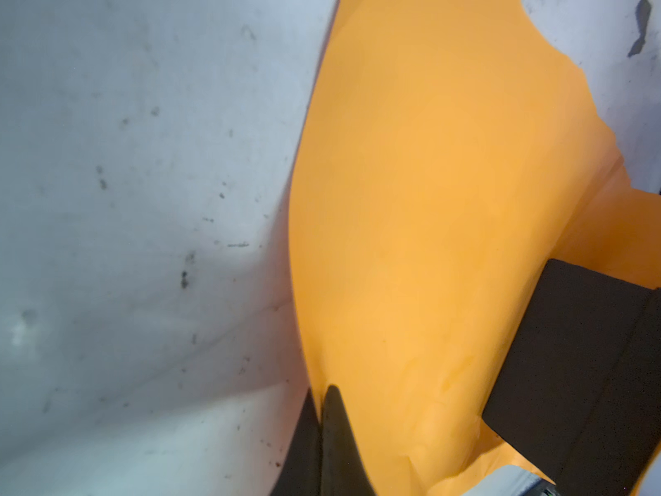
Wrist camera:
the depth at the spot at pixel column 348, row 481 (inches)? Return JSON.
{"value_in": 2.4}
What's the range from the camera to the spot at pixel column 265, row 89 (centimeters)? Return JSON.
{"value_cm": 7.1}
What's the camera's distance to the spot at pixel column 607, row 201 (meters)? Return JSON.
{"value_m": 0.220}
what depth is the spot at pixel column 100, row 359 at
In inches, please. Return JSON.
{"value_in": 2.8}
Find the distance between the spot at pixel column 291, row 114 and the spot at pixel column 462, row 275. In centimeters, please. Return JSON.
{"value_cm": 11.2}
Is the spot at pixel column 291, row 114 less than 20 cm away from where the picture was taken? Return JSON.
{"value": true}
